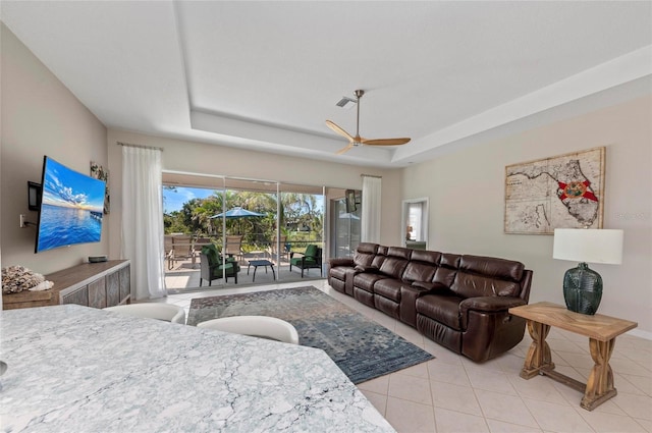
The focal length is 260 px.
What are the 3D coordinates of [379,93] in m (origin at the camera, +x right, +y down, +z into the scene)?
(0.71, -1.63, 3.44)

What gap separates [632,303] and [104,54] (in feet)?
20.2

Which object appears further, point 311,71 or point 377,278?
point 377,278

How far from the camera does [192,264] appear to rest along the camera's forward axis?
5.01 m

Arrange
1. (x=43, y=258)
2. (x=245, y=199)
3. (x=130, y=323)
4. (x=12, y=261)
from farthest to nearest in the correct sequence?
(x=245, y=199) → (x=43, y=258) → (x=12, y=261) → (x=130, y=323)

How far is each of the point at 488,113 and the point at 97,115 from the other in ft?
18.6

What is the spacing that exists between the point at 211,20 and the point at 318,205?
14.1ft

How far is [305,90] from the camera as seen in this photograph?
11.0 ft

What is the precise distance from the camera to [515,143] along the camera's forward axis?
4.22m

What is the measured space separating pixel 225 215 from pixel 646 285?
609 cm

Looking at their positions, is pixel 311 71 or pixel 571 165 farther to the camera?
pixel 571 165

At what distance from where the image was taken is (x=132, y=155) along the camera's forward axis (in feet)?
14.0

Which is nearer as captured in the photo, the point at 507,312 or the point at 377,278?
the point at 507,312

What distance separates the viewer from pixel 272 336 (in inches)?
54.7

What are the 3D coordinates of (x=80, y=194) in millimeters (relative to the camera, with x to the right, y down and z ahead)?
(-2544, -233, 2699)

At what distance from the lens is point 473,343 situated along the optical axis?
96.2 inches

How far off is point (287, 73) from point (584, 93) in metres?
3.36

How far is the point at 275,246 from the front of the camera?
18.7 feet

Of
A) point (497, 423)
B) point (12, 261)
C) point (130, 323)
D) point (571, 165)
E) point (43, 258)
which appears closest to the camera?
point (130, 323)

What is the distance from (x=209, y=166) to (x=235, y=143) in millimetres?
701

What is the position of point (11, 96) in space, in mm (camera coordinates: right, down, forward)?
(-2503, -957, 2070)

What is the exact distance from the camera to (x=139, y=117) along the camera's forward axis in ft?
12.1

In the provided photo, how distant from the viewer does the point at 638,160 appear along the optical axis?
9.96ft
